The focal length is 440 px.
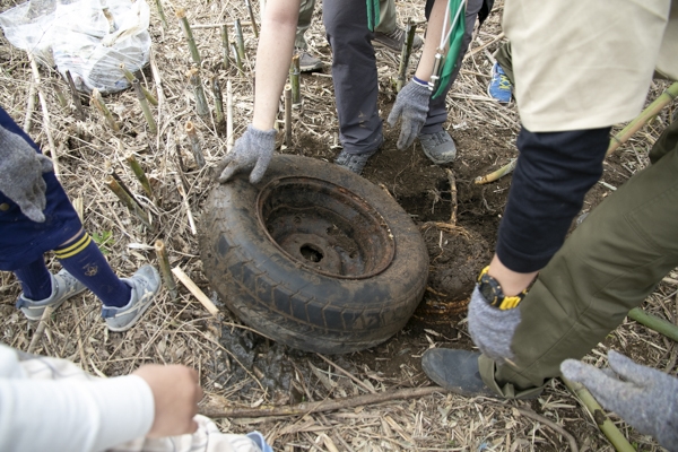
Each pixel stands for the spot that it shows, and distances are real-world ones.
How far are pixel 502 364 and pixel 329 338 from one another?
0.76m

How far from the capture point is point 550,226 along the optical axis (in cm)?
121

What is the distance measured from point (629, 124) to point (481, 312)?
1904 millimetres

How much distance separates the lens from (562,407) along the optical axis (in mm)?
2176

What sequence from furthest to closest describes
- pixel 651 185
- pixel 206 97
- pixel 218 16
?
pixel 218 16
pixel 206 97
pixel 651 185

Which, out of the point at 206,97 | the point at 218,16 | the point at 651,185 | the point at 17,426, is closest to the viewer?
the point at 17,426

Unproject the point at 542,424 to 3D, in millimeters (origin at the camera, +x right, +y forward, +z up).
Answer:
(976, 2107, -949)

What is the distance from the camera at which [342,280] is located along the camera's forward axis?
80.8 inches

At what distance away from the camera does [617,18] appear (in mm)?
1002

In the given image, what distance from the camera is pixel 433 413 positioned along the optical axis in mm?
2109

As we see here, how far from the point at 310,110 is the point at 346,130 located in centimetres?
53

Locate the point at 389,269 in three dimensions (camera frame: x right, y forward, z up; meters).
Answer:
(0.25, 2.23, -0.22)

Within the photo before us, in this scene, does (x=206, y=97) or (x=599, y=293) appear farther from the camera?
(x=206, y=97)

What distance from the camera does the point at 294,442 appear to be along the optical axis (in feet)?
6.29

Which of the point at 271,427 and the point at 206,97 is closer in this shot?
the point at 271,427

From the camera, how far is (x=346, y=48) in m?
2.65

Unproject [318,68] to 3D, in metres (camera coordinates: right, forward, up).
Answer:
(-0.18, 3.70, 1.32)

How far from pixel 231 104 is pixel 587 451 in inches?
116

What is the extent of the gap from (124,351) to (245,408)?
0.68m

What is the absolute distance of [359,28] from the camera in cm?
258

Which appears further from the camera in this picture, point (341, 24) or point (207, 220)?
point (341, 24)

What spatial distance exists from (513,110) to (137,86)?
2859 millimetres

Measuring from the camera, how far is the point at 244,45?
12.3 ft
